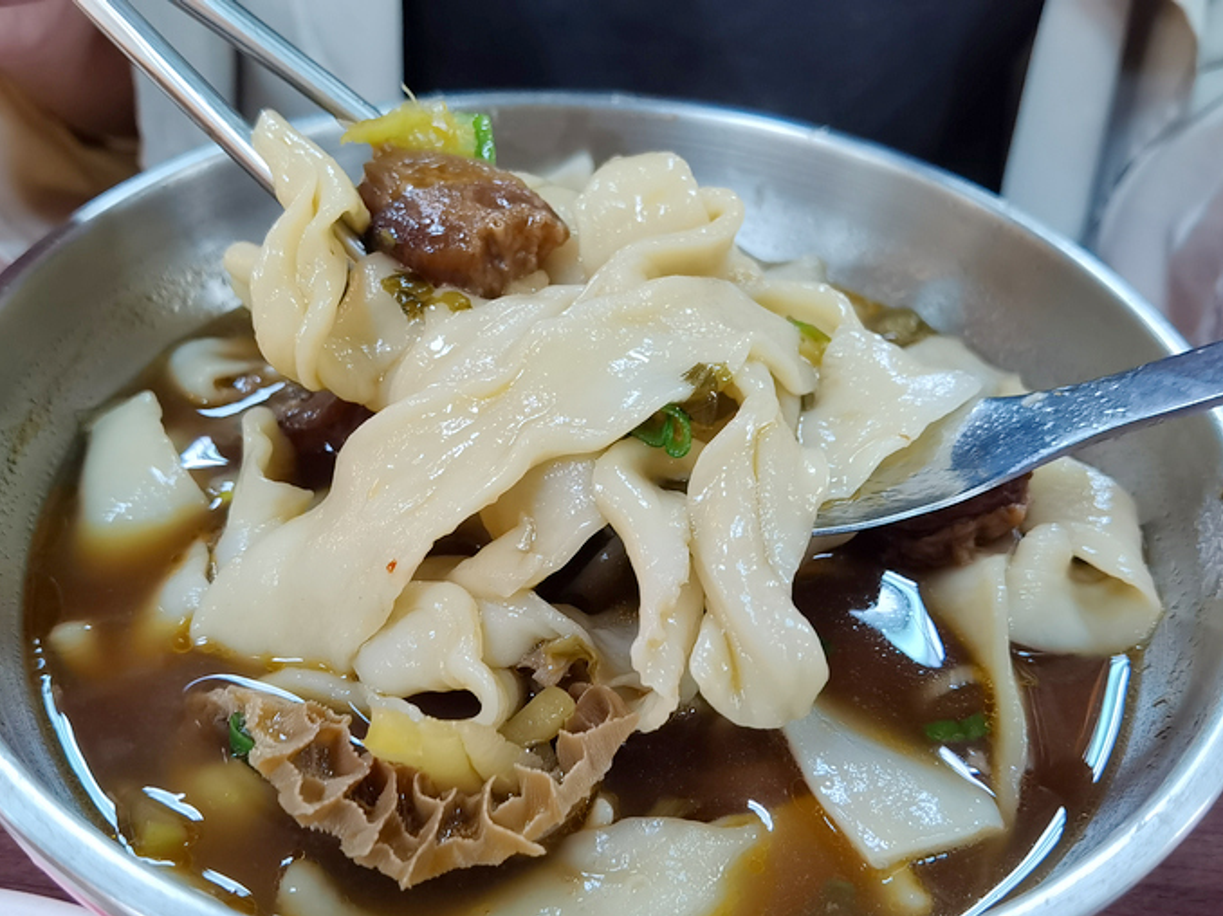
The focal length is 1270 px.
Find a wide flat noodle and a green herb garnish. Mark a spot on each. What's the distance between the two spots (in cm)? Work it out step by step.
Wide flat noodle: pixel (469, 462), depth: about 17.6 cm
Green herb garnish: pixel (421, 294), depth: about 19.4 cm
Difference in the image plane: about 2.8 cm
Depth difference = 19.4 - 17.6 = 1.8 cm
Distance = sqrt(difference in the image plane^2 + depth difference^2) = sqrt(2.8^2 + 1.8^2) = 3.3 cm
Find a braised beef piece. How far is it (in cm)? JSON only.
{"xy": [457, 219], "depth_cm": 18.9}
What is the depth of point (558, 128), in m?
0.26
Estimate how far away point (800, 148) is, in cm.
25.1
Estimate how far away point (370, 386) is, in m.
0.19
